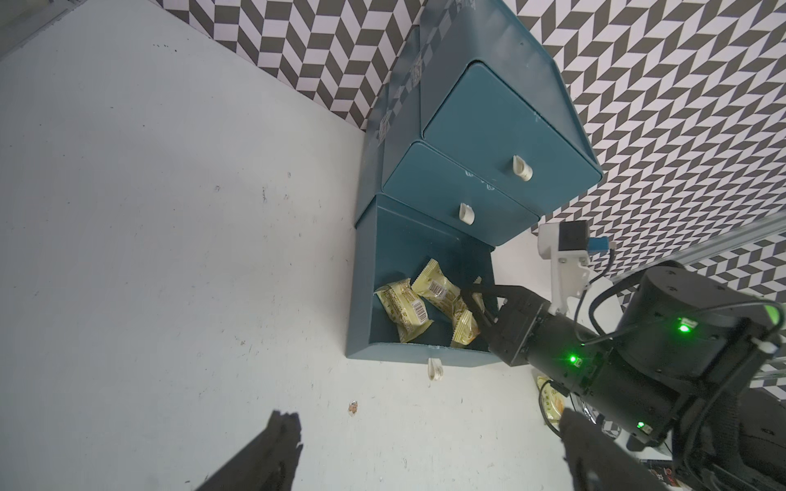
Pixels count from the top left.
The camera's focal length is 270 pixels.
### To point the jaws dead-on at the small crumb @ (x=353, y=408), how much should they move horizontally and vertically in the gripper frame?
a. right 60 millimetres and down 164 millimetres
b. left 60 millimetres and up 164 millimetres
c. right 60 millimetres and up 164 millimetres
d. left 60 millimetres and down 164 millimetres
d.

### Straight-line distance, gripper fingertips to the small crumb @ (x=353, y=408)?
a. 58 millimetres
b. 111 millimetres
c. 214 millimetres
c.

